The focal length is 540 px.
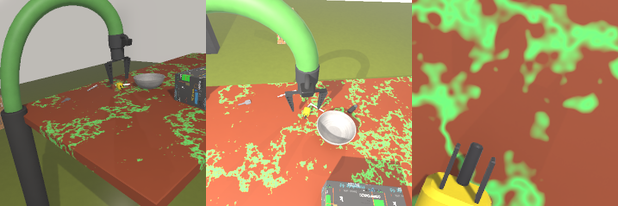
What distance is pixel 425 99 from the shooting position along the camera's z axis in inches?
7.63

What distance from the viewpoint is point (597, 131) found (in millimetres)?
197

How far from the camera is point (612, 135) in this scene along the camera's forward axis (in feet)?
0.65

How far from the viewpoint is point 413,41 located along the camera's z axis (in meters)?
0.19
